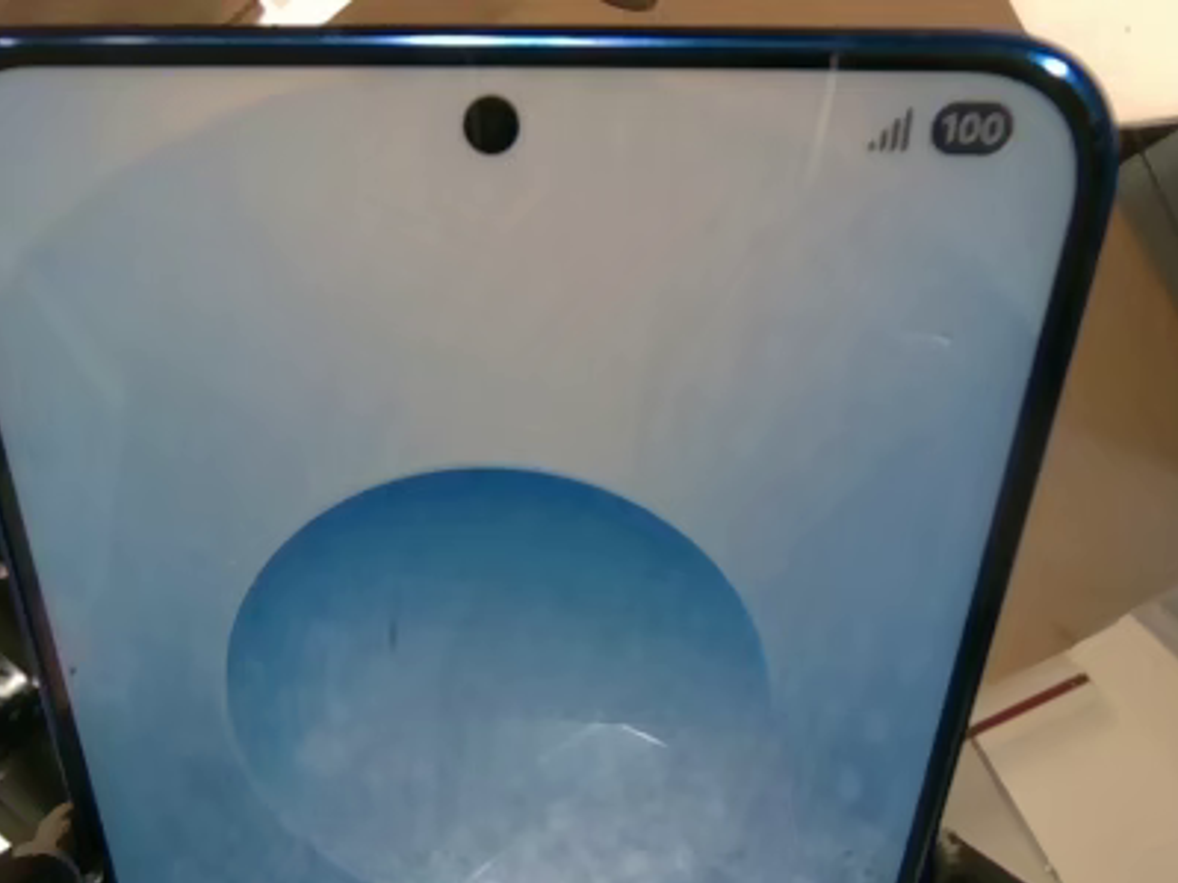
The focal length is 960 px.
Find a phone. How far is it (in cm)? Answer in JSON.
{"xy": [515, 344], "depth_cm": 6.8}
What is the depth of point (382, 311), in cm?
6.7
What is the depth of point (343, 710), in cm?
8.3
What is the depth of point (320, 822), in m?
0.088
